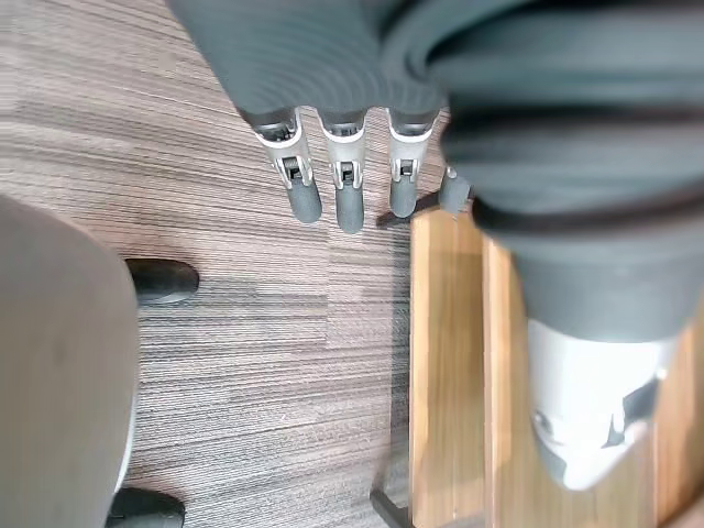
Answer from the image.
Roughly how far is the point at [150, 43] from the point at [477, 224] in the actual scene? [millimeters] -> 622
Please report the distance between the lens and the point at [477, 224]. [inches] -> 3.0
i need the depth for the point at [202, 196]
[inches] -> 20.0
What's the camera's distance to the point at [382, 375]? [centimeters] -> 64.3
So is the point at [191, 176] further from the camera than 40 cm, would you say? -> yes
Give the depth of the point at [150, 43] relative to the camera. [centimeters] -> 48.5
